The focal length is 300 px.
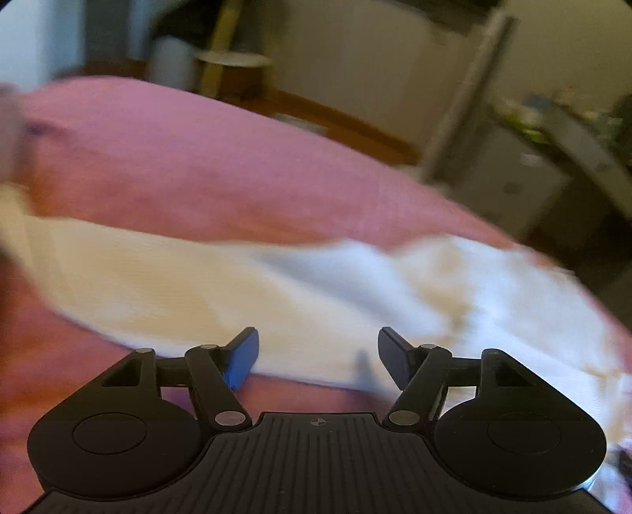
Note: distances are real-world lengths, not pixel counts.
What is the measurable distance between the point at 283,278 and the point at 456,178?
49.43 inches

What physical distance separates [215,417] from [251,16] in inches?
74.73

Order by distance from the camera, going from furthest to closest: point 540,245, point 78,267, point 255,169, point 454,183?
point 540,245
point 454,183
point 255,169
point 78,267

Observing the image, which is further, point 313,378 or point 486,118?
point 486,118

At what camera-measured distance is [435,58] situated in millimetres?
1133

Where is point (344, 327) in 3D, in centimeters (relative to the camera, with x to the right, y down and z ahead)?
(1.8, 4.4, 19.1)

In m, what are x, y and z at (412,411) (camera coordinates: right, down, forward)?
(0.024, 0.038, 0.064)

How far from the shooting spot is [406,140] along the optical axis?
1507 millimetres

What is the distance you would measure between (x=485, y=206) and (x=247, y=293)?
4.049ft

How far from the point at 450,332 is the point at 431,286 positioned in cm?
4.4

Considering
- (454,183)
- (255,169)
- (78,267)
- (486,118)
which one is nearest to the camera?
(78,267)

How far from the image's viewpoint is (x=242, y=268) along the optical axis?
0.20 metres

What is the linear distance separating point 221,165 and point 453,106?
121.5cm

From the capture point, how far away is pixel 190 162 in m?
0.25

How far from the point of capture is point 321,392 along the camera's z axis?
0.16 meters

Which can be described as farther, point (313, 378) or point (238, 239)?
point (238, 239)

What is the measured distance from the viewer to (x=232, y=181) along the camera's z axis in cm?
25.1

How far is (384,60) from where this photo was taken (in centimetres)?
124.6

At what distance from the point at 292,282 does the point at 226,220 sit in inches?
2.90

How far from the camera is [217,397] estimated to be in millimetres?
70

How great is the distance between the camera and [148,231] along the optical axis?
195mm

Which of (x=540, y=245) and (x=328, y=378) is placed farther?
(x=540, y=245)

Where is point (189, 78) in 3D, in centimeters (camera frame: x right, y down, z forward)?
(-75.9, -109.0, 138.4)
